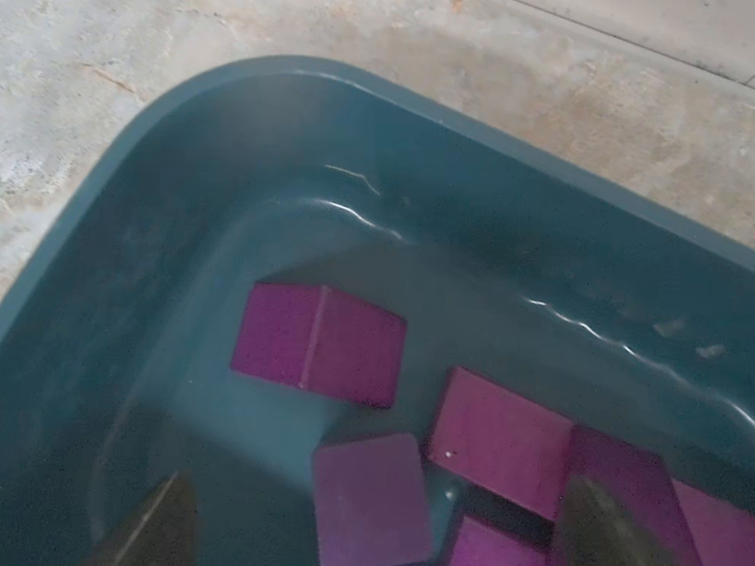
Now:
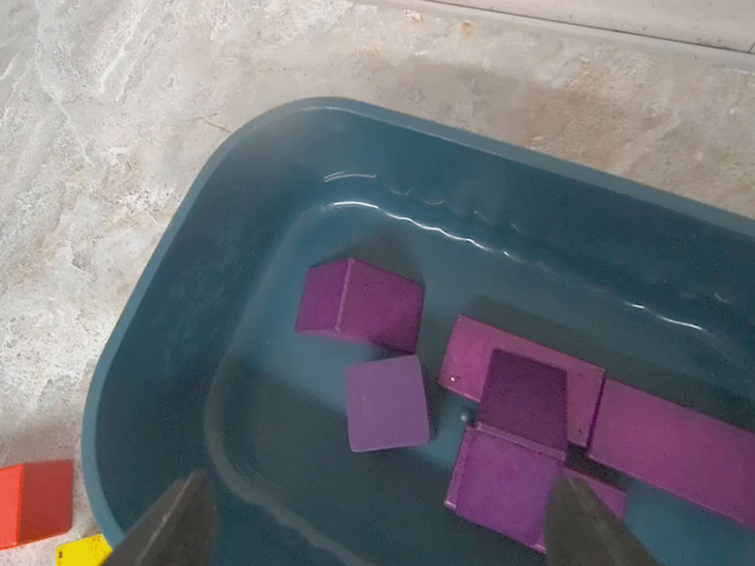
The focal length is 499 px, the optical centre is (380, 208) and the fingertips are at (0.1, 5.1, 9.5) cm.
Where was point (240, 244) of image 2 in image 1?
[161, 249]
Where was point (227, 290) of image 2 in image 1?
[136, 313]
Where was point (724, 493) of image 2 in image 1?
out of view
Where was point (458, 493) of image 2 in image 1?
out of view
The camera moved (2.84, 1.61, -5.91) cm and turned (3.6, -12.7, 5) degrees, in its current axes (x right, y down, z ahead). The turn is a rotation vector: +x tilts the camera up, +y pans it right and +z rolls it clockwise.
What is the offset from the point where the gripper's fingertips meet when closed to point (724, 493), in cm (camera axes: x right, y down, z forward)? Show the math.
Match in image 1: out of view, so can't triangulate
Estimated depth ≈ 17.4 cm
Right of the camera ≈ 12.0 cm
Down from the camera ≈ 9.3 cm
From the fingertips = (right, down, depth) − fingertips = (12.0, 9.3, 17.4) − (0.1, 5.1, 9.5) = (11.9, 4.2, 7.9) cm
Between the fingers? no
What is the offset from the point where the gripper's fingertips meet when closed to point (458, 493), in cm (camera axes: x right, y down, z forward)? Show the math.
Match in image 1: out of view, so can't triangulate
Estimated depth ≈ 19.1 cm
Right of the camera ≈ 3.0 cm
Down from the camera ≈ 10.2 cm
From the fingertips = (right, down, depth) − fingertips = (3.0, 10.2, 19.1) − (0.1, 5.1, 9.5) = (2.9, 5.1, 9.6) cm
Between the fingers? no
